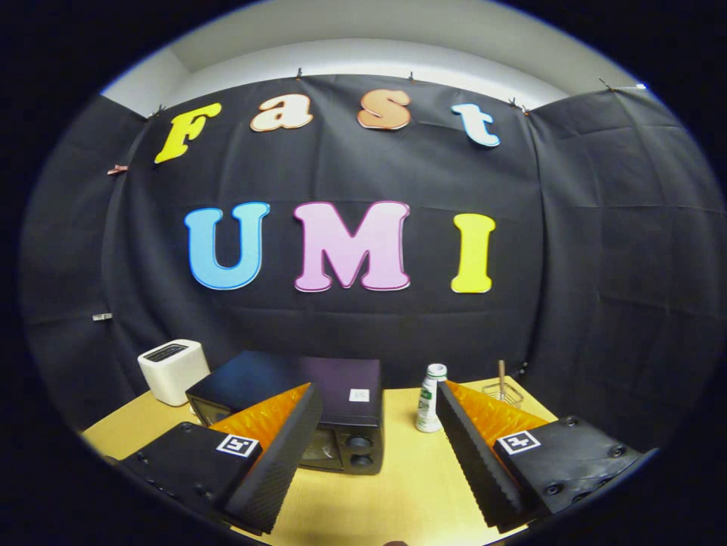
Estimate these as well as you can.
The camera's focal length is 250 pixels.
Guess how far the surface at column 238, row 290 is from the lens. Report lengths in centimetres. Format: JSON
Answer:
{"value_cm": 78.9}
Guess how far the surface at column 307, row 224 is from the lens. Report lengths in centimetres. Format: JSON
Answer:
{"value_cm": 80.4}
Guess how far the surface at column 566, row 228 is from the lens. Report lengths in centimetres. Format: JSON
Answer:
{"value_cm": 79.1}
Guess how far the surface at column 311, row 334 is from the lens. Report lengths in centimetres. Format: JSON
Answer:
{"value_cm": 80.8}
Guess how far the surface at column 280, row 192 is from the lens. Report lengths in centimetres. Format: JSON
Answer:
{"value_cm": 79.8}
